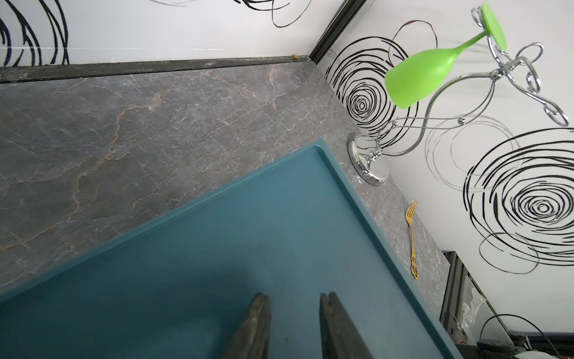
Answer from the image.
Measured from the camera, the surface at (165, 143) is 337 millimetres away.
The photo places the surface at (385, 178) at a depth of 613 millimetres.
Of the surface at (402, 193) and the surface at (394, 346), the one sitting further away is the surface at (402, 193).
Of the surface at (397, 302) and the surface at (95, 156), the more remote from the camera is the surface at (95, 156).
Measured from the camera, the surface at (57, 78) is 305 millimetres away.
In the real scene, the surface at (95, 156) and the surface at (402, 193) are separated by 695 millimetres, point to point.
